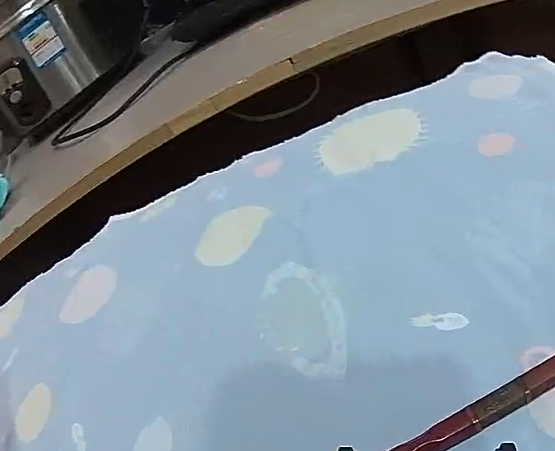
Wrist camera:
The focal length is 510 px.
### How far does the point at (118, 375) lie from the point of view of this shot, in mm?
238

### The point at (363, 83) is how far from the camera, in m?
0.515

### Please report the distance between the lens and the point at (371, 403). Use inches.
6.2

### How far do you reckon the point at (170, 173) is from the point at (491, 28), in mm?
347

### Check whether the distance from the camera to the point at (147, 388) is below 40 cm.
yes

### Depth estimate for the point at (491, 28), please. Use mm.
471

